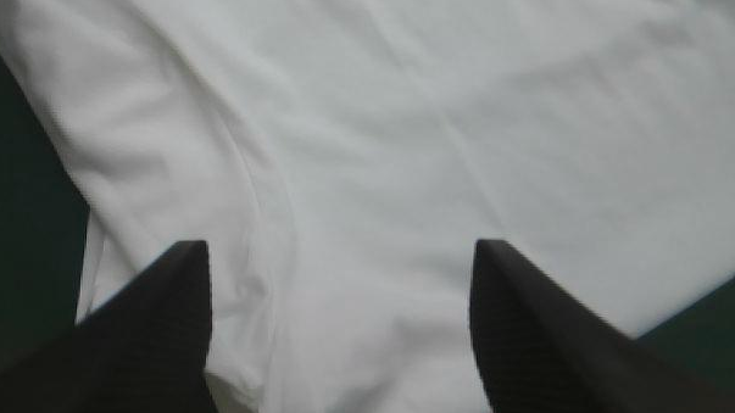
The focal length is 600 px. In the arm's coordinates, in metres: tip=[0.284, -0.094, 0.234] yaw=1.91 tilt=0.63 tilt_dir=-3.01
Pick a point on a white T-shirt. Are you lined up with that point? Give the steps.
White T-shirt: at (338, 71)
Going straight down, the gripper lands at: (293, 282)
Offset right in the image ≈ 0.024 m
Offset up in the image ≈ 0.101 m
Image right, in the arm's axes = (cos(yaw), sin(yaw)) = (cos(1.91), sin(1.91)) = (-0.333, 0.943)
Image up, in the arm's axes = (-sin(yaw), cos(yaw)) = (-0.943, -0.333)
Move = offset right × image right + offset up × image up = 0.024 × (-0.333, 0.943) + 0.101 × (-0.943, -0.333) = (-0.103, -0.011) m
New position = tip + move = (0.284, -0.094) + (-0.103, -0.011) = (0.181, -0.105) m
Distance to move = √((-0.103)² + (-0.011)²) = 0.104 m
Lined up (within 0.02 m)? 0.104 ≥ 0.02, so no
